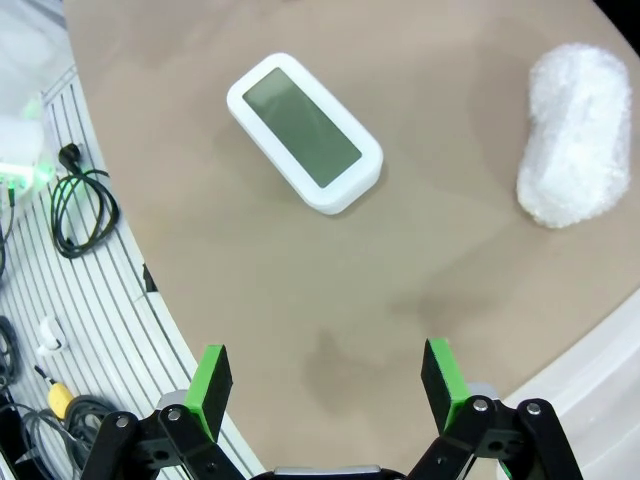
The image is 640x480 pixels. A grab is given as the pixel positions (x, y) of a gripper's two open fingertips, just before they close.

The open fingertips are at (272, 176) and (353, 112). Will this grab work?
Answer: Yes

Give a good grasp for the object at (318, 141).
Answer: [[266, 170], [346, 103]]

